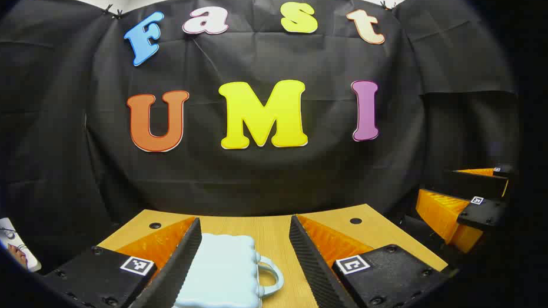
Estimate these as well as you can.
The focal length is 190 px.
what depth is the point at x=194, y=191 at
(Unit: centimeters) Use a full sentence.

Relative to the camera, the point at x=194, y=191 sits at a depth of 71.2 cm.

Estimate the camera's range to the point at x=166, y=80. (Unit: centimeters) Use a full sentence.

The distance between the camera and the point at x=166, y=80 comes out to 64.9 cm.

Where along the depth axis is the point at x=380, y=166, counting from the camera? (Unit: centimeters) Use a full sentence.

Looking through the camera, the point at x=380, y=166 is about 81.2 cm away.

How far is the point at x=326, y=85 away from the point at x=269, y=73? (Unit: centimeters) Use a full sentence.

The distance from the point at x=326, y=85 to the point at x=269, y=73 is 25.0 cm.

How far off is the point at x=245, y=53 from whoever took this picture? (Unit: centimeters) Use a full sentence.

The point at x=245, y=53 appears at a camera distance of 66.9 cm.

